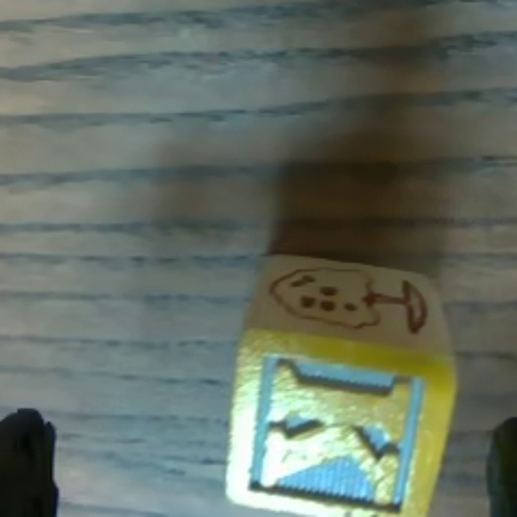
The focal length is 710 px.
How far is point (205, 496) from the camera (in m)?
0.141
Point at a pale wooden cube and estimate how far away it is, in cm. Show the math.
Pixel: (346, 361)
Edges: (235, 375), (452, 407)
Span in the image = √((452 - 235)² + (407 - 375)²) = 219 px
Real span ≈ 3.1 cm
Depth = focal length · real span / span in the image = 710 · 3.1 / 219 = 10.1 cm
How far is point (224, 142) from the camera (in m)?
0.121
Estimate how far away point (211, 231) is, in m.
0.126
